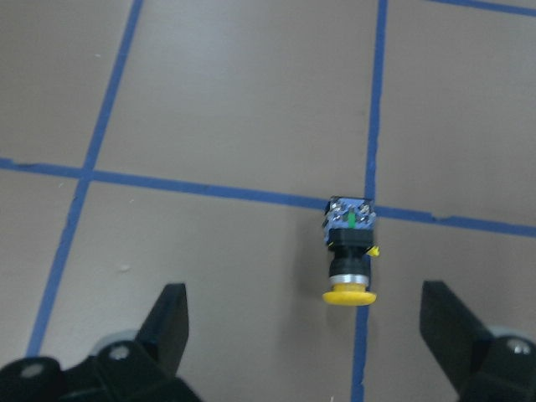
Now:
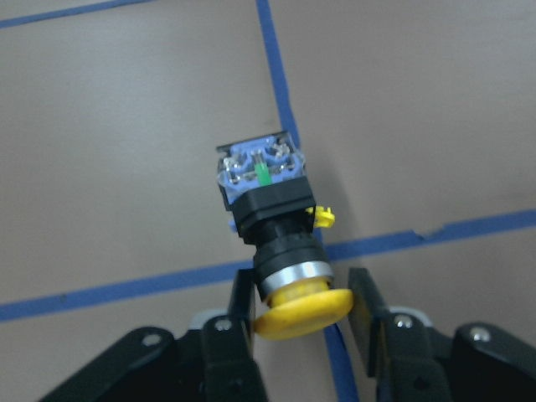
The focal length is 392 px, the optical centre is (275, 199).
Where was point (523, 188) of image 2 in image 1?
[507, 208]
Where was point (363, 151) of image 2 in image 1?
[418, 153]
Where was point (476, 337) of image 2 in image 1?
on the gripper
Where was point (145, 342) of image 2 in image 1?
on the gripper
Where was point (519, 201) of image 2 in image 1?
[501, 215]
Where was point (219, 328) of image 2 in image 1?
on the gripper
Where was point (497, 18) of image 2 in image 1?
out of view
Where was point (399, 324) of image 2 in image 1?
on the gripper
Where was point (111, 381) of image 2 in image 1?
on the gripper
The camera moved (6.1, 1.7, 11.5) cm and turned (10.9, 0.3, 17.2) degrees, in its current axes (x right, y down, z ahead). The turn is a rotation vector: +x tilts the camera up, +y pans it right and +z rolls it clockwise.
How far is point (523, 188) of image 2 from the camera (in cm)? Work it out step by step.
Match in image 1: (507, 208)
Lens distortion: small
Corrected for the turn = (507, 208) rotated by (-10.9, -0.3, -17.2) degrees = (509, 213)
Shift in y = 213 - 188 = 25 px
Pixels from centre = 213 - 199 = 14 px
Depth = (focal length * move down - pixels from centre * move ahead) / shift = (392 * 1.7 - 14 * 11.5) / 25 = (666.4 - 161) / 25 = 505.4 / 25 = 20.2 cm
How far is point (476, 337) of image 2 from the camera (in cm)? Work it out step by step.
Match in image 1: it moves with the camera, so can't triangulate
Depth ≈ 10.3 cm
